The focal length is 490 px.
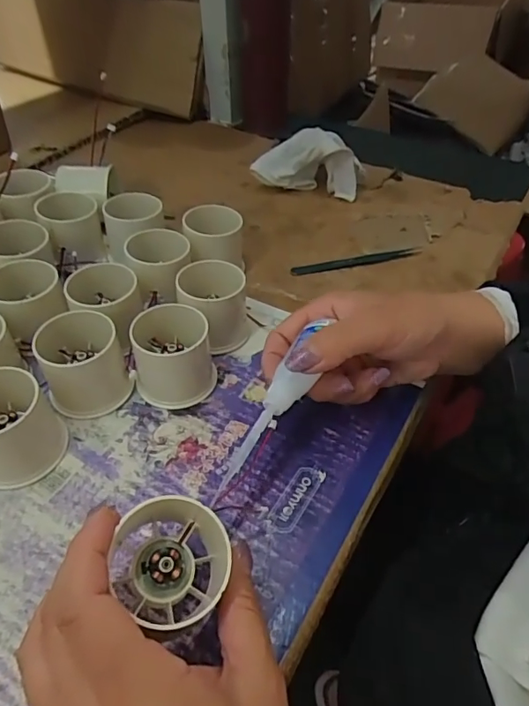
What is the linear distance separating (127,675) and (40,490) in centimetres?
15.8

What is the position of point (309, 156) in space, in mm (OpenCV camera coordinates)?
(47, -208, 521)

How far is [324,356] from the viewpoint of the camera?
10.39 inches

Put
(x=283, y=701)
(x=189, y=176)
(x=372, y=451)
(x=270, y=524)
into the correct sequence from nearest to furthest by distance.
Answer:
(x=283, y=701), (x=270, y=524), (x=372, y=451), (x=189, y=176)

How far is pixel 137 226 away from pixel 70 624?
0.315 m

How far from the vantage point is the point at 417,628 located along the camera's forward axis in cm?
31.7

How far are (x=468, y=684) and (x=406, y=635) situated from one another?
41 millimetres

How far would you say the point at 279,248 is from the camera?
473mm

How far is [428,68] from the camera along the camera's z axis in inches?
83.23

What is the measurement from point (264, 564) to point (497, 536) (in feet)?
0.576

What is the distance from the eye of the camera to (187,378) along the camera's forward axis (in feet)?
1.131

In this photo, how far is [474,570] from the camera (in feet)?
1.069

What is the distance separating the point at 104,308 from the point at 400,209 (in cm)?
34.8

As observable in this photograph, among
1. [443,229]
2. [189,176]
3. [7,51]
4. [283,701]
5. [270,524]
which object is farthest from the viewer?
[7,51]

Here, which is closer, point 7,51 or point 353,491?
point 353,491

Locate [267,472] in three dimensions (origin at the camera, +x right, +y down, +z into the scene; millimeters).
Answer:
(2, 74, 302)

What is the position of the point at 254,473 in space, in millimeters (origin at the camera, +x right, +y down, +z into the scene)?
(-6, 74, 300)

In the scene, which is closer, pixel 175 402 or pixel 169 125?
pixel 175 402

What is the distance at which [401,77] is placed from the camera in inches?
85.40

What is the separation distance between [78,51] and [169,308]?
510 millimetres

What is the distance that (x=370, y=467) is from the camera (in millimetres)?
307

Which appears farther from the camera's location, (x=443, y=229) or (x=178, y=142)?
(x=178, y=142)

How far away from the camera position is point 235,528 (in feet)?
0.907
